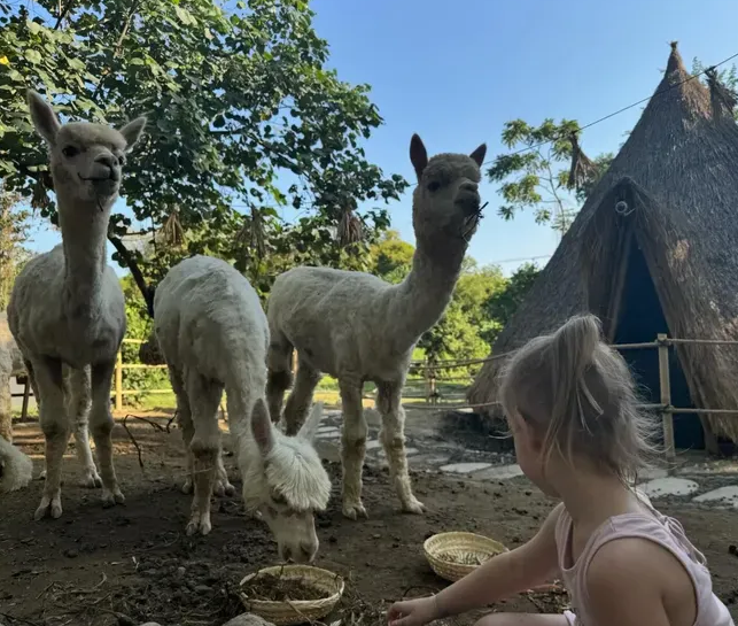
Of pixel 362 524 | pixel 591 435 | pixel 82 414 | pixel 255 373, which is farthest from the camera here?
pixel 82 414

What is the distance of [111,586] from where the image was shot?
296cm

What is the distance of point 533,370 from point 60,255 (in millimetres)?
4437

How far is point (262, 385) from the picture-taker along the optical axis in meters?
3.52

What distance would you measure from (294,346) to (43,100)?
9.06 ft

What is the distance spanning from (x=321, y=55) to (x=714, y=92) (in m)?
7.14

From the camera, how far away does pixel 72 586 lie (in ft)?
9.68

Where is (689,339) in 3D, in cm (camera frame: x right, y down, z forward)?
(375, 31, 673)

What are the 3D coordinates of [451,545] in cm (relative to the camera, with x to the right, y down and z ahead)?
(49, 138, 341)

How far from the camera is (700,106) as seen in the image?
32.7 ft

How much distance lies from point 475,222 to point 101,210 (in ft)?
7.90

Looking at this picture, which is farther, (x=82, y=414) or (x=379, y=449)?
(x=379, y=449)

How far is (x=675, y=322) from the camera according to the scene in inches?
279

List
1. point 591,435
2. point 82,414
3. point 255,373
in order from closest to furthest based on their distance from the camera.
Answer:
1. point 591,435
2. point 255,373
3. point 82,414

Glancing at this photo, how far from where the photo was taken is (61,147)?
3579 millimetres

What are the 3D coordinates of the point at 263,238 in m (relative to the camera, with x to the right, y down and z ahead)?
(-1.24, -0.88, 6.72)

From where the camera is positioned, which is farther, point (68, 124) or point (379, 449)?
point (379, 449)

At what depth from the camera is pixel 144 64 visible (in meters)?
5.39

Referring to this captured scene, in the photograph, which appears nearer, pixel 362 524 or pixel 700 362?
pixel 362 524

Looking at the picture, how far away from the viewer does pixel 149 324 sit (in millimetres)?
11958

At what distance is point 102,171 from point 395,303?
83.6 inches

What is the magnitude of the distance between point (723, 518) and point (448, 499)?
2091 mm

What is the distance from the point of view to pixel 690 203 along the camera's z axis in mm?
8745
